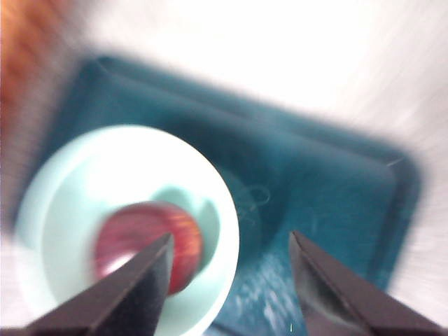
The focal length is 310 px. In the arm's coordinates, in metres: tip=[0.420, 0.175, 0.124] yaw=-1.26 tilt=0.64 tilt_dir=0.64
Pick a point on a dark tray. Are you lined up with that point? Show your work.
Dark tray: at (334, 185)
Going straight down, the gripper lands at: (260, 242)
Gap right in the image ~ 0.049 m
Gap up in the image ~ 0.037 m
Image right, in the arm's axes = (cos(yaw), sin(yaw)) = (cos(-1.26), sin(-1.26)) = (0.306, -0.952)
Image up, in the arm's axes = (-sin(yaw), cos(yaw)) = (0.952, 0.306)
Move = gap right * image right + gap up * image up = 0.049 * (0.306, -0.952) + 0.037 * (0.952, 0.306) = (0.050, -0.035) m
New position = tip + move = (0.420, 0.175) + (0.050, -0.035) = (0.470, 0.140) m
Length of the move = sqrt(0.050**2 + (-0.035)**2) = 0.061 m
Lined up (within 0.02 m)? 0.061 >= 0.02, so no
